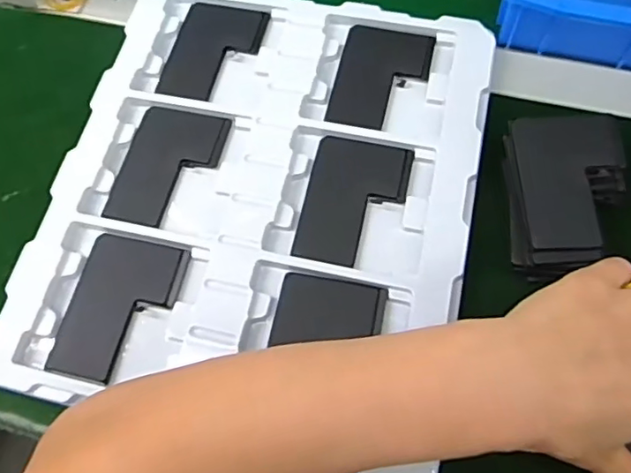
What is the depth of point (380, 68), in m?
0.418
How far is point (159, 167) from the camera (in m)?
0.399
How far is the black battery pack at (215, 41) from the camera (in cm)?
43.9
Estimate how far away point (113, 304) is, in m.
0.358
